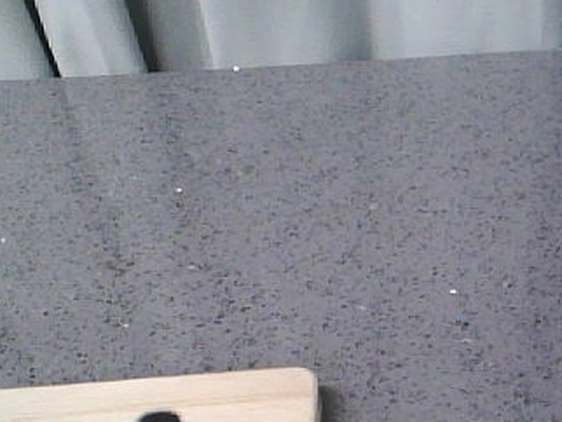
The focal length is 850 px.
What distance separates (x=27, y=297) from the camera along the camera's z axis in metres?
0.44

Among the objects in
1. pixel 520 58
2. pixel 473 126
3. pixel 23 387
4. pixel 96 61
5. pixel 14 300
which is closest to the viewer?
pixel 23 387

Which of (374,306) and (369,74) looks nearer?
(374,306)

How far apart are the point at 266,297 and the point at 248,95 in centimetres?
20.7

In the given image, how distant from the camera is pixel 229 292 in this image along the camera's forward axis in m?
0.42

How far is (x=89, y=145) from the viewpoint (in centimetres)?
55.5

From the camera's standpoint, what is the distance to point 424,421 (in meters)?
0.33

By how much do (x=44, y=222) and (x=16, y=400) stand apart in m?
0.15

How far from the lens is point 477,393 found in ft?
1.12

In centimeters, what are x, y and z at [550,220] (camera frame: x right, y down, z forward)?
(13.8, 0.5, 42.6)

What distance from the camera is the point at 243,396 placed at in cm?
33.6

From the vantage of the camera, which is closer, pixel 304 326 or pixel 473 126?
pixel 304 326

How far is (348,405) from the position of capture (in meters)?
0.35

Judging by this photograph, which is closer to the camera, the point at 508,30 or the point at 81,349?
the point at 81,349

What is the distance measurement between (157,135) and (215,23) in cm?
9.7

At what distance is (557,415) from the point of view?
1.068ft

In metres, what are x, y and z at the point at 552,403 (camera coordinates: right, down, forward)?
(0.108, 0.077, 0.331)

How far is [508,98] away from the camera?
53.1 cm

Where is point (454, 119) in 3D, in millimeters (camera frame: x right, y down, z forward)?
(107, -57, 519)

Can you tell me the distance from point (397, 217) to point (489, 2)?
20.4 cm

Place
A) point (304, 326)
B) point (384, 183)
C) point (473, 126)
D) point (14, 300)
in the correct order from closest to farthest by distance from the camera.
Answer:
point (304, 326)
point (14, 300)
point (384, 183)
point (473, 126)

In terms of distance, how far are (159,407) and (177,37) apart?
1.158 ft

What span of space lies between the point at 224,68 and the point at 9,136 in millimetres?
148
